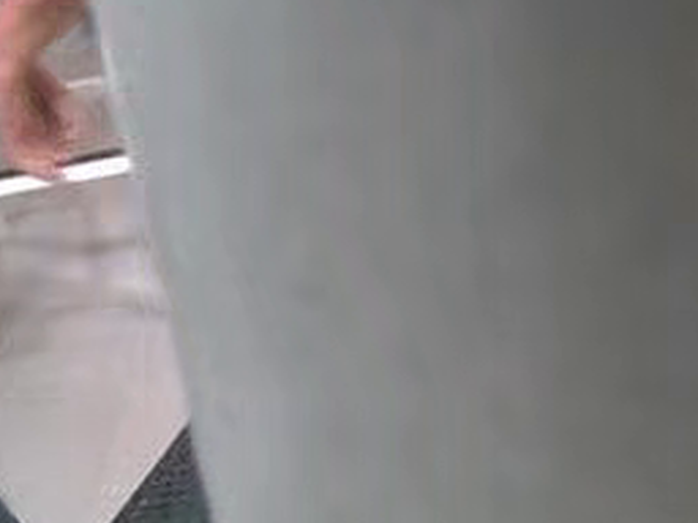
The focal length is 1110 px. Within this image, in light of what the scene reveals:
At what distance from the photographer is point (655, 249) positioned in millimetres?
46

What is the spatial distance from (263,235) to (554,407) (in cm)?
1.6

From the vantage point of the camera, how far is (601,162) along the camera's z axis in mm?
45

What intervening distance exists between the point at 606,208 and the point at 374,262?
1.1 cm

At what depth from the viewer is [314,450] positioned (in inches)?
2.26

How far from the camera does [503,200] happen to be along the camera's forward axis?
4.7 cm

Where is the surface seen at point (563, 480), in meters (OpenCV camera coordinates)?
(0.010, 0.010, 0.053)

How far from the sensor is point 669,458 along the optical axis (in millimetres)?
51

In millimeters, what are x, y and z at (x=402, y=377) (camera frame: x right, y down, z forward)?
(3, 5, 53)

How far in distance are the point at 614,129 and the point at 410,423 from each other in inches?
0.71

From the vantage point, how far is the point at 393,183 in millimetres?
48

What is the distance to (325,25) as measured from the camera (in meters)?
0.046

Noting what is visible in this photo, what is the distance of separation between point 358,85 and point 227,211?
0.011 metres

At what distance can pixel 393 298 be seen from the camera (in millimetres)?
51

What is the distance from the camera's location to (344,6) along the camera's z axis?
1.77 inches

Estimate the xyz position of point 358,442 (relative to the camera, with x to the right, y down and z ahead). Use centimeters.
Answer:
(0.1, 0.9, 5.6)
